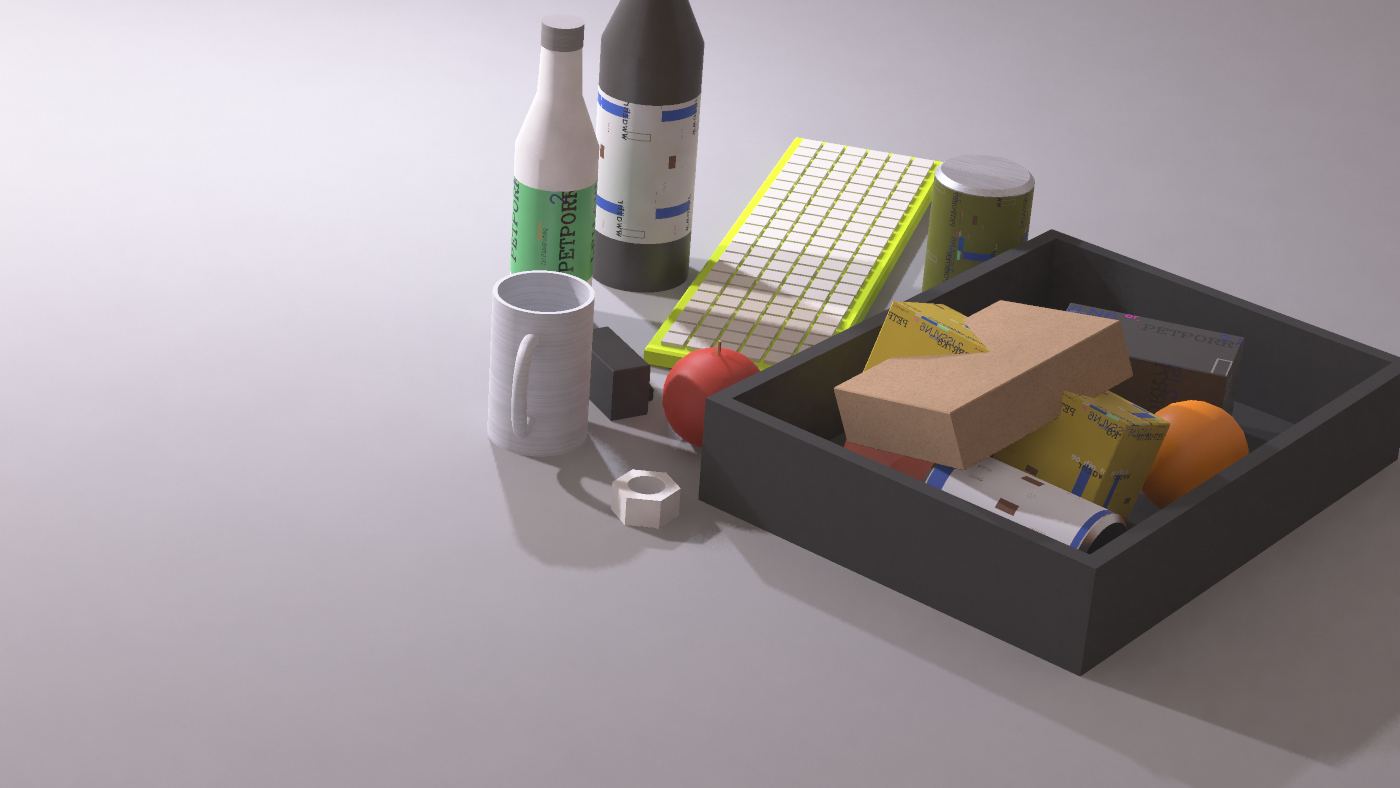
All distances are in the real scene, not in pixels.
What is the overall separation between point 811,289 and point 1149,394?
0.303m

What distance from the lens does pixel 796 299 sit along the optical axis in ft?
7.280

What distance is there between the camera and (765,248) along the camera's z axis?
229.7 centimetres

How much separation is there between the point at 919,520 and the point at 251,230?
69.0 centimetres

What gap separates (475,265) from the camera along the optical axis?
2.276 metres

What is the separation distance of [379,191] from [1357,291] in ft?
2.531

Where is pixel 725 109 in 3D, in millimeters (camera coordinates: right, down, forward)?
(22, -245, 2594)

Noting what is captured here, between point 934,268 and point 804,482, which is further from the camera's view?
point 934,268

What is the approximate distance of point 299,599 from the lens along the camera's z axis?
6.000ft

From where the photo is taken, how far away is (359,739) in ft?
5.572

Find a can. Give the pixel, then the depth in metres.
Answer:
(975,214), 2.194 metres

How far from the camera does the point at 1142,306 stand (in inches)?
85.61

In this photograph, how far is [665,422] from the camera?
2067 millimetres

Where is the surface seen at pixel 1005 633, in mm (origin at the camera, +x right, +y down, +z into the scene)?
(186, 146, 1836)

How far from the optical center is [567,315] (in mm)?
1969

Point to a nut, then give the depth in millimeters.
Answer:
[645,498], 1928 millimeters

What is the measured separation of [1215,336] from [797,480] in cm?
35.1

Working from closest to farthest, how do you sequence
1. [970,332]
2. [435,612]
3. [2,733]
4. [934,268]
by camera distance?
1. [2,733]
2. [435,612]
3. [970,332]
4. [934,268]

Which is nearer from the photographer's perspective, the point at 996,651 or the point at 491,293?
the point at 996,651
